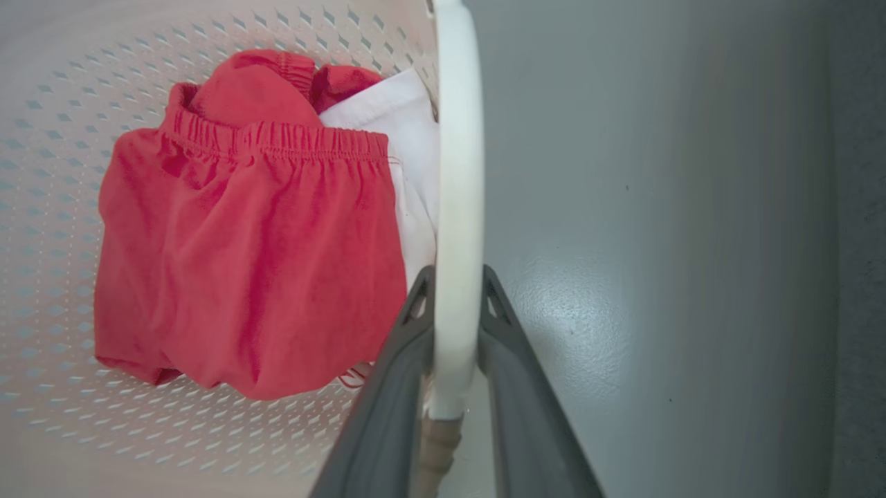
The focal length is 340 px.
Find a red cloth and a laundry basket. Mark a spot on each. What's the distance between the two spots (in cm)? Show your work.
Red cloth: pixel (250, 289), depth: about 15.3 cm
Laundry basket: pixel (109, 436), depth: about 16.3 cm
Difference in the image plane: about 11.4 cm
Depth difference = 16.3 - 15.3 = 1.0 cm
Total distance = sqrt(difference in the image plane^2 + depth difference^2) = sqrt(11.4^2 + 1.0^2) = 11.4 cm
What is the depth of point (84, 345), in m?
0.190
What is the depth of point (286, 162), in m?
0.155
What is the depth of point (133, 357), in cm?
18.1
